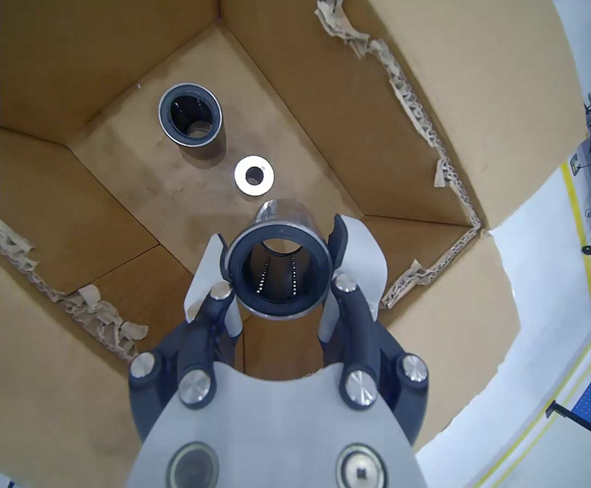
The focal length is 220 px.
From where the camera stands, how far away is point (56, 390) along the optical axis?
0.350 feet

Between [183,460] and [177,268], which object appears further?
[177,268]

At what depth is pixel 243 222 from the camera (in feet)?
0.870

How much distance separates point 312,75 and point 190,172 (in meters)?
0.159

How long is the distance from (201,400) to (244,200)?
22.7cm

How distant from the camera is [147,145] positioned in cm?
23.3

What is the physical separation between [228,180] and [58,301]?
18.4 centimetres

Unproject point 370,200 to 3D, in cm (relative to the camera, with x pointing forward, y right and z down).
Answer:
(25.7, 9.7, -4.0)

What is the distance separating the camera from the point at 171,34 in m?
0.201

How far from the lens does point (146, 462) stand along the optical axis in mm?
44

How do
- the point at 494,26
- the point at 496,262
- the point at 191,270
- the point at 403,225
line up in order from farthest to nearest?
1. the point at 191,270
2. the point at 403,225
3. the point at 496,262
4. the point at 494,26

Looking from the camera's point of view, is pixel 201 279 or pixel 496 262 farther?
pixel 496 262

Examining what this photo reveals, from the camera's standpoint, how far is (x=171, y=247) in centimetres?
25.2

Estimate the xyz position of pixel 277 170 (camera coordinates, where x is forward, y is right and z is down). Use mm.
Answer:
(265, -13, -78)

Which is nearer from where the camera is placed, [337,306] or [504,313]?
[337,306]

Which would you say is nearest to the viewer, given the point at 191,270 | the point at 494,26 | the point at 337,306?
the point at 337,306

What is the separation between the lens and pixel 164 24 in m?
0.186

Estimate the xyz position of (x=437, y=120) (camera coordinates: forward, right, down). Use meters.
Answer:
(0.128, 0.092, -0.070)

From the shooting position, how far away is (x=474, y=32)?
0.114 m

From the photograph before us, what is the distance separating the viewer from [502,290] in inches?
6.37

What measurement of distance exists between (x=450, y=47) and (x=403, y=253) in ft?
0.470

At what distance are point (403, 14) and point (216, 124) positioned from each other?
0.480 feet

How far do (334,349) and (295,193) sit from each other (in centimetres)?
21.6
